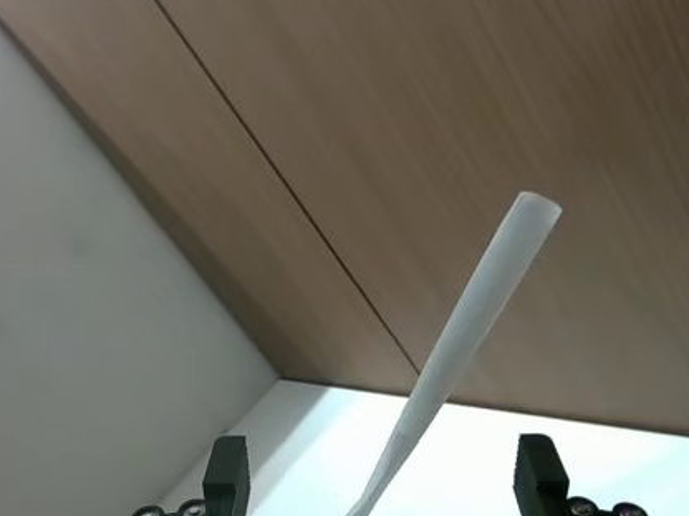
Question: Which is more close to camera, the spot at <563, 482> or the spot at <22, 455>?
Answer: Pretty sure it's the spot at <563, 482>.

Question: If you stretched a string from the spot at <204, 447> straight to the spot at <22, 455>, how long would it be? Report lengths in centimetres.
Answer: Approximately 25.0 centimetres.

Question: Now determine: the spot at <86, 186> or the spot at <583, 85>, which is farther from the camera?
Answer: I think the spot at <86, 186>.

Question: Give an estimate of the distance between the spot at <118, 25> and the spot at <86, 186>. Report lengths in centimetres.
Answer: About 28.5 centimetres.

Question: What is the true 3D distance from the spot at <583, 85> to the spot at <444, 98>? Report lengths in centimetres.
Answer: About 9.8 centimetres.

Question: Find the distance between the spot at <204, 447> and the camera. Report lengths in centimetres.
Answer: The spot at <204, 447> sits about 94.8 centimetres away.

Question: i need the depth for the spot at <118, 25>
Report lengths in centimetres.
Answer: It's about 64.7 centimetres away.

Question: Please report the distance between the lens and the spot at <444, 98>. Report lengths in centimetres.
Answer: The spot at <444, 98> sits about 44.0 centimetres away.

